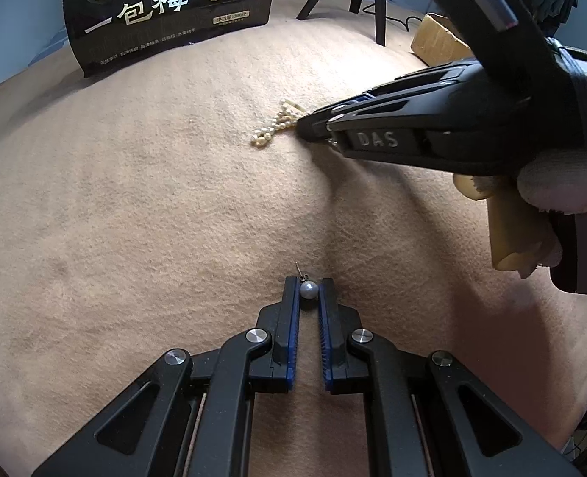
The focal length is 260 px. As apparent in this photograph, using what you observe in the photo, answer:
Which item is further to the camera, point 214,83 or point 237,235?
point 214,83

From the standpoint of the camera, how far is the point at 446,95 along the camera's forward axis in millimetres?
58

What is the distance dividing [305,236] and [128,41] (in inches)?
10.28

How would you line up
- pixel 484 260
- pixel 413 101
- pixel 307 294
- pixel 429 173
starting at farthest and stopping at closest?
pixel 429 173 > pixel 484 260 > pixel 307 294 > pixel 413 101

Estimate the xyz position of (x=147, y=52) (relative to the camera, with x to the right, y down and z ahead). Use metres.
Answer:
(-0.161, -0.193, 0.194)

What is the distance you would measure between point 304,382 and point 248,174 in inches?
4.48

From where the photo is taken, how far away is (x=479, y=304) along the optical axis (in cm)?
12.9

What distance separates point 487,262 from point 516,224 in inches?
2.64

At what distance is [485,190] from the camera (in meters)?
0.098

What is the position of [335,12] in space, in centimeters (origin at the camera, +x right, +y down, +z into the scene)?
(6.3, -35.4, 29.4)

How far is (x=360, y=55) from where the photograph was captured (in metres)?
0.228

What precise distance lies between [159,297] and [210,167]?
79mm

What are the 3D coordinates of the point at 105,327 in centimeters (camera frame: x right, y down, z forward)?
(-9.6, 4.7, 10.2)

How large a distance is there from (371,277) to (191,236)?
0.311ft

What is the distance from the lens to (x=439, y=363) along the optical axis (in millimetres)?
63

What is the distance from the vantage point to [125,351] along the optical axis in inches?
3.94

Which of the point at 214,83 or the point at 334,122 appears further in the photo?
the point at 214,83

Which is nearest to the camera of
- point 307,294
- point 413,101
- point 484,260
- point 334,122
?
point 413,101

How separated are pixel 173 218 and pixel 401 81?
0.513 feet

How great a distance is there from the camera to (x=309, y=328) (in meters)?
0.117

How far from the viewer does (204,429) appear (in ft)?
0.147

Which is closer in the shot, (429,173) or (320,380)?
(320,380)

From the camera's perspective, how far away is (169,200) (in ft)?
0.442
